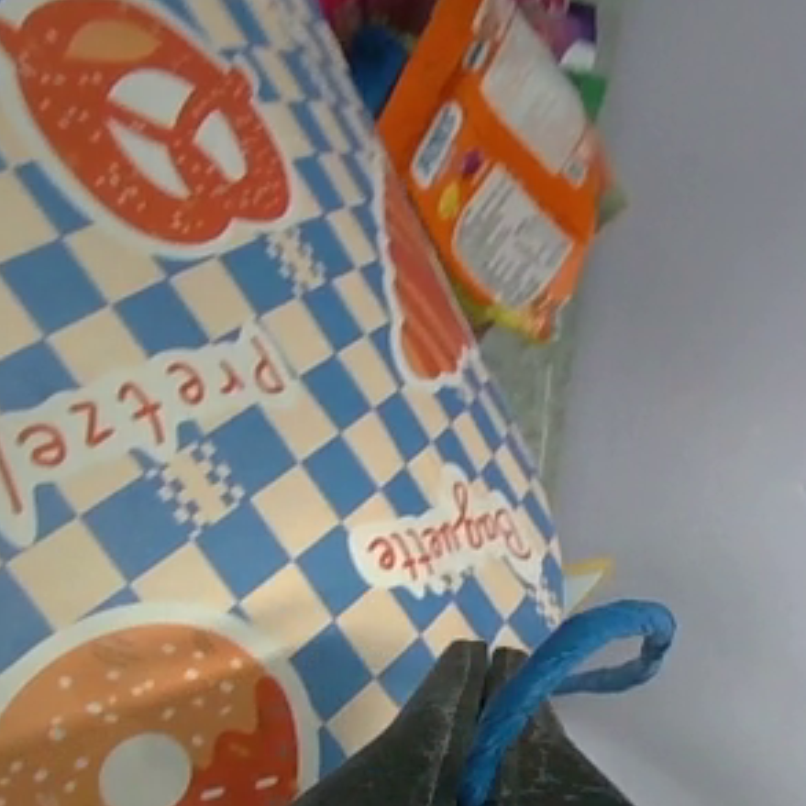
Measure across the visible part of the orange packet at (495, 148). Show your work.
True span ≈ 15.0 cm
Opposite edges: (429, 19), (571, 295)
Span in pixels = √((571 − 429)² + (295 − 19)²) = 310 px
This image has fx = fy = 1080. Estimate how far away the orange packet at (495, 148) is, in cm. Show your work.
Depth = focal length × true span ÷ span in pixels = 1080 × 15.0 ÷ 310 = 52.3 cm
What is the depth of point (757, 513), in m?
0.871
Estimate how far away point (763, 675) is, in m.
0.887
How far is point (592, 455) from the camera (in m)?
0.934
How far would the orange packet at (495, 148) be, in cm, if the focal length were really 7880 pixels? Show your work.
Depth = focal length × true span ÷ span in pixels = 7880 × 15.0 ÷ 310 = 381.3 cm
